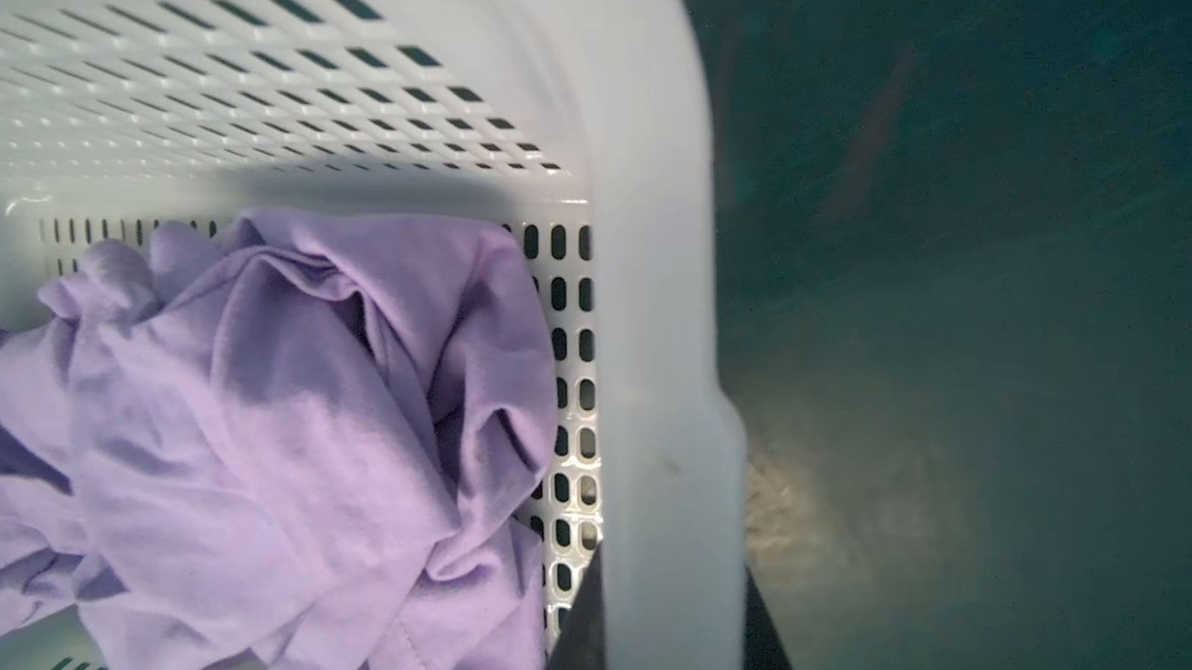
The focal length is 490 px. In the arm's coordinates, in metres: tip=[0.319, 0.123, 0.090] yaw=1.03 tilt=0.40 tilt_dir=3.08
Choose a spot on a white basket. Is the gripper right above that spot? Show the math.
White basket: pixel (220, 46)
Spot straight below the gripper: (691, 413)
Gap right in the image ≈ -0.072 m
Gap up in the image ≈ 0.089 m
Image right, in the arm's axes = (cos(yaw), sin(yaw)) = (cos(1.03), sin(1.03)) = (0.515, 0.857)
Image up, in the arm's axes = (-sin(yaw), cos(yaw)) = (-0.857, 0.515)
Move = gap right × image right + gap up × image up = -0.072 × (0.515, 0.857) + 0.089 × (-0.857, 0.515) = (-0.113, -0.016) m
New position = tip + move = (0.319, 0.123) + (-0.113, -0.016) = (0.206, 0.107) m
Distance to move = √((-0.113)² + (-0.016)²) = 0.114 m
Lined up (within 0.02 m)? 0.114 ≥ 0.02, so no
